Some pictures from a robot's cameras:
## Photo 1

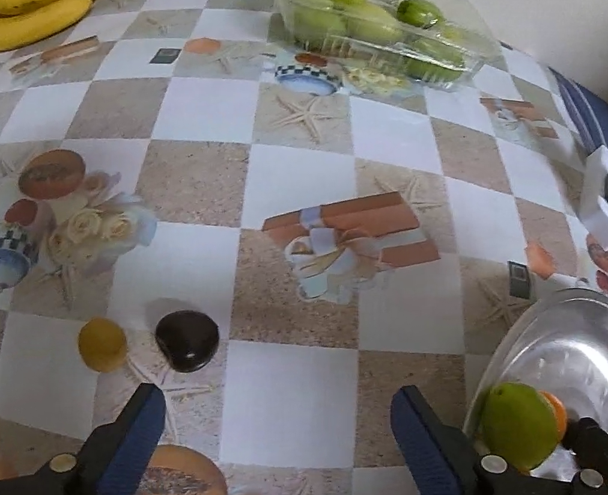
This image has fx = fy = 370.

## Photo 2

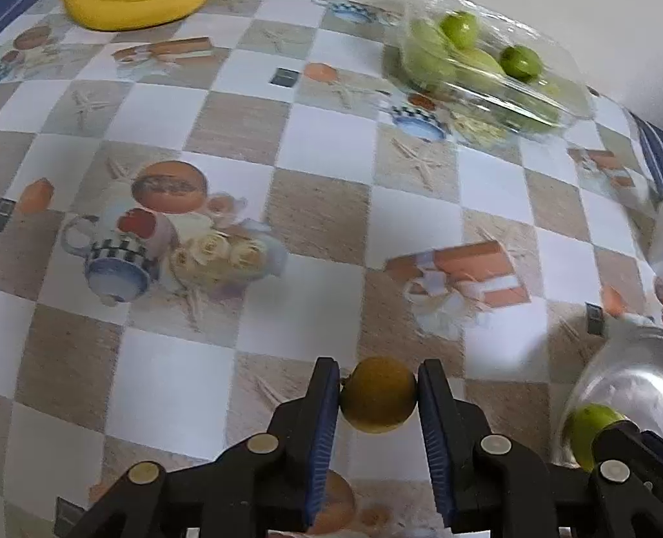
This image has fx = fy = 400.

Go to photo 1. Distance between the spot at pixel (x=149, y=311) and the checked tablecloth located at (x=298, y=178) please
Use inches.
4.6 inches.
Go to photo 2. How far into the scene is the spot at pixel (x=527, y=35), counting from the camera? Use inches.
13.1 inches.
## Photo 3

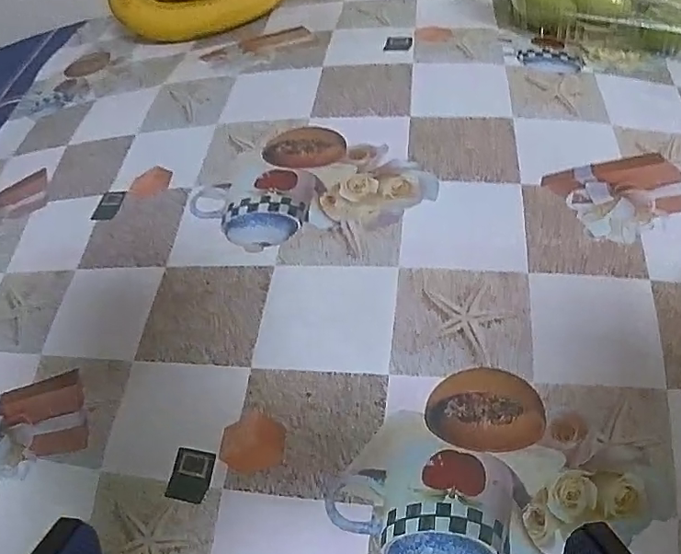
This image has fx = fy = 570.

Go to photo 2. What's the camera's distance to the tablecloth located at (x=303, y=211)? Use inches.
9.8 inches.
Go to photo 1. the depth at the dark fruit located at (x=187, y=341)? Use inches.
6.0 inches.
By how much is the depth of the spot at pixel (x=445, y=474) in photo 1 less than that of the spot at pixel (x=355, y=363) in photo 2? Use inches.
5.8 inches.
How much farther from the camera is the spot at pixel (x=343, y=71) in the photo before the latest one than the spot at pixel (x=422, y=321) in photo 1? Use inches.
4.5 inches.
